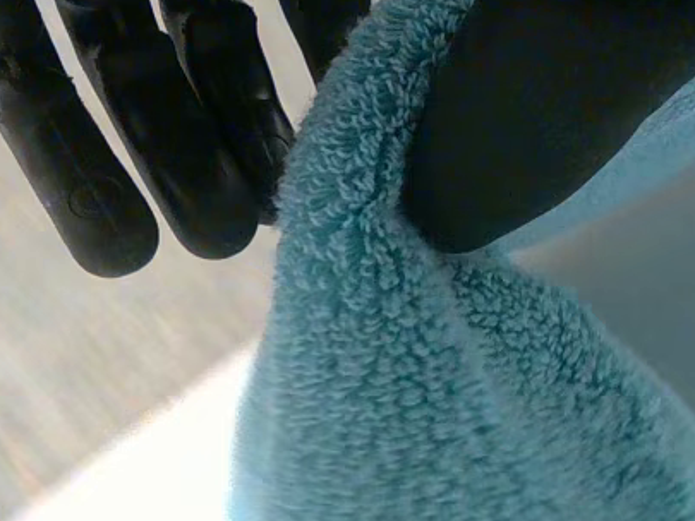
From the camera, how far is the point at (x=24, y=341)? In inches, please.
~22.8 inches

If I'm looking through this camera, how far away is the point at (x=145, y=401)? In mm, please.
~617 millimeters

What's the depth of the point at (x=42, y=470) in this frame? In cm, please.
~59.6 centimeters

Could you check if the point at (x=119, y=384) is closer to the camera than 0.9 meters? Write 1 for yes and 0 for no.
1

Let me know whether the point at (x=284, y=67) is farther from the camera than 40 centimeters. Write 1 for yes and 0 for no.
1

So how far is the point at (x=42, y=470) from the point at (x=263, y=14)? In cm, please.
~46.5 centimeters

